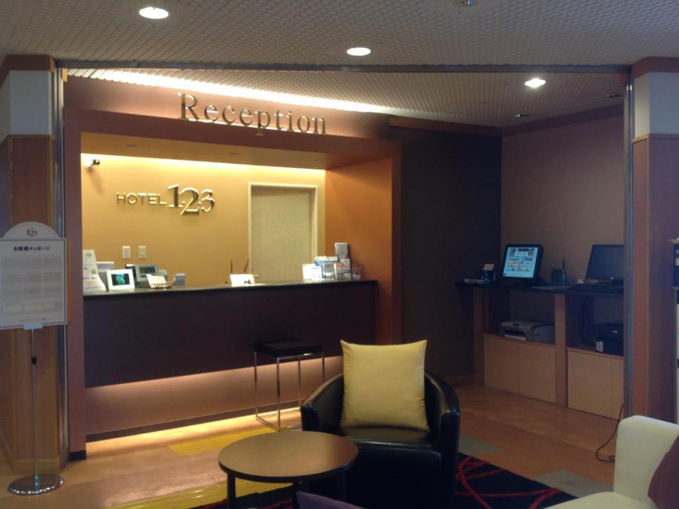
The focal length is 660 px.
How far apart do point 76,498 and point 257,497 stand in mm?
1071

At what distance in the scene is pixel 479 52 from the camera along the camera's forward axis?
165 inches

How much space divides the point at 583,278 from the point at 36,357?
4.82m

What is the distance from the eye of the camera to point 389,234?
246 inches

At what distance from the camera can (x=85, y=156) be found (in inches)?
237

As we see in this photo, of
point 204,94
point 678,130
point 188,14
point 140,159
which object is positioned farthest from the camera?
point 140,159

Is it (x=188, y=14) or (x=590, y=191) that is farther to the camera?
(x=590, y=191)

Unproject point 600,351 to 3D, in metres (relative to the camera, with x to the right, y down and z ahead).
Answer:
(2.26, 0.84, 5.71)

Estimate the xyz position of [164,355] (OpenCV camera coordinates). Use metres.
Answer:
(-1.37, 0.79, 5.15)

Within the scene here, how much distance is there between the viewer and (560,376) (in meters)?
6.03

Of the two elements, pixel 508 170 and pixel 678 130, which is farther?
pixel 508 170

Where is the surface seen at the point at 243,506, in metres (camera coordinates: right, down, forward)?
(-0.55, 1.44, 3.79)

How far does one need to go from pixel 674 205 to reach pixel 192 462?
3656 mm

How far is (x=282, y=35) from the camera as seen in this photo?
3.81m

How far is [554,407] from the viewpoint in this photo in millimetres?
5992

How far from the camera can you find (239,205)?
6.86 m

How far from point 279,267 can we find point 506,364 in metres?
2.58

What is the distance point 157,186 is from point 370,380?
11.4 ft

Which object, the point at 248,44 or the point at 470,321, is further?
the point at 470,321

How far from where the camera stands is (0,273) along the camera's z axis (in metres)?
3.96

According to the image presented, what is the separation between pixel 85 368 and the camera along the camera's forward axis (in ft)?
15.7

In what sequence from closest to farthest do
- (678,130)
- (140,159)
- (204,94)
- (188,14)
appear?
1. (188,14)
2. (678,130)
3. (204,94)
4. (140,159)

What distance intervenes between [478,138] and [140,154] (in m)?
3.50
